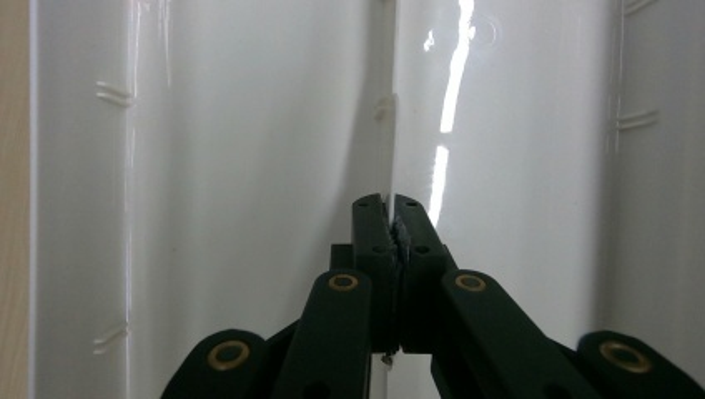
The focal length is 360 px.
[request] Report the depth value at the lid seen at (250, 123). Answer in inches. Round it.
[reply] About 7 inches from the camera.
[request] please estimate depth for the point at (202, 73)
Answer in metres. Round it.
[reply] 0.18 metres or so.
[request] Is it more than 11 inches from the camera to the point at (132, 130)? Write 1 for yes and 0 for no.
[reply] 0
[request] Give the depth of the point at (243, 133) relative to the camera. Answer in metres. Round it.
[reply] Around 0.18 metres.
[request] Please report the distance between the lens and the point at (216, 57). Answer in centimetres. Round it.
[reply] It's 18 centimetres away.
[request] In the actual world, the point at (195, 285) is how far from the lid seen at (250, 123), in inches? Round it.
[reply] I get 3 inches.
